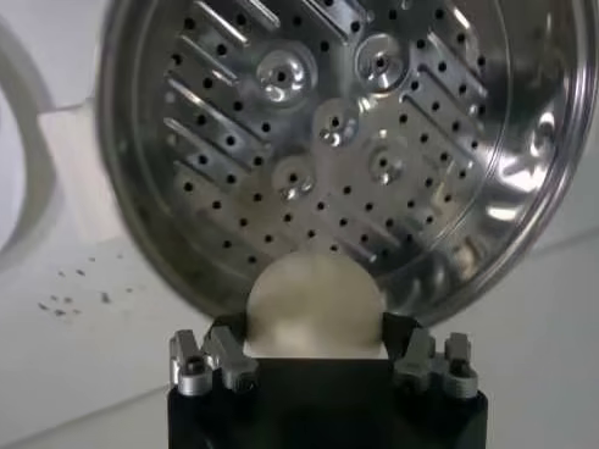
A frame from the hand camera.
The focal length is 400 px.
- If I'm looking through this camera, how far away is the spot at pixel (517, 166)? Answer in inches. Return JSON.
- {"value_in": 11.6}
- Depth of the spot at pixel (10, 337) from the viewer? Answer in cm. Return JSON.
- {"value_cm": 46.9}
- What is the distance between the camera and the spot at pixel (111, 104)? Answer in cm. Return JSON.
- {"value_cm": 22.6}
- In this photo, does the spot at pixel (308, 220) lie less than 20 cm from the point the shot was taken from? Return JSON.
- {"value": false}
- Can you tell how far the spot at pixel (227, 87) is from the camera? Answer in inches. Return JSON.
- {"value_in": 10.5}
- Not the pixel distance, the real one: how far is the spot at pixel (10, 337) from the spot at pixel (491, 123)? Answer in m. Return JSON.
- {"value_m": 0.560}
